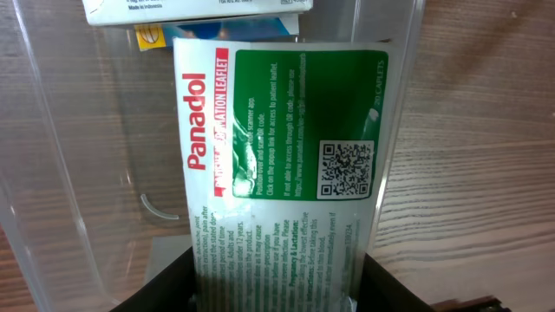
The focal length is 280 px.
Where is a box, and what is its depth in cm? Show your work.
Position in the image: (124, 13)
Endpoints: (86, 13), (283, 13)
Span in the image = 283 - 86 = 197 px
Actual span: about 6.7 cm
Depth = focal length * actual span / span in the image = 280 * 6.7 / 197 = 9.5 cm
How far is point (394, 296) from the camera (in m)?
0.060
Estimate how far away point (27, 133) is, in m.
0.164
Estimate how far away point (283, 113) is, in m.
0.059
